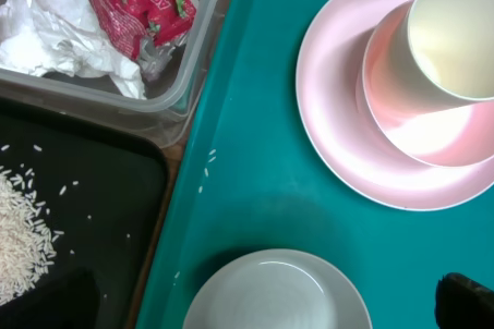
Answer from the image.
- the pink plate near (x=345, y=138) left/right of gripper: Right.
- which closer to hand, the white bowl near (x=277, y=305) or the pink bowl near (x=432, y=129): The white bowl.
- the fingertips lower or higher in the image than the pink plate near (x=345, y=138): Lower.
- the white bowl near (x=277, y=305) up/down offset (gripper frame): 5 inches down.
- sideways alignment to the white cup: 5 inches right.
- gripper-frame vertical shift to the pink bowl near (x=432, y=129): 1 inch down.
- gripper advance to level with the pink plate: 7 inches.
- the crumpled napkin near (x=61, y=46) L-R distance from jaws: 5 inches left.
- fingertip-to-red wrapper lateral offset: 3 inches left.
